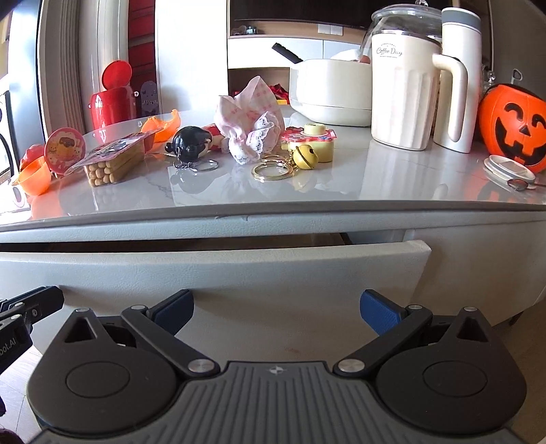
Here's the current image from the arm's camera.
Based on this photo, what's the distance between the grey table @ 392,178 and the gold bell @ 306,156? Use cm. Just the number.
6.9
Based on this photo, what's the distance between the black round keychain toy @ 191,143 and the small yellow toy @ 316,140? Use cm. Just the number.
10.2
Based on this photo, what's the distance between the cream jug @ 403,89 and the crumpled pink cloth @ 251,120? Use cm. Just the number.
17.0
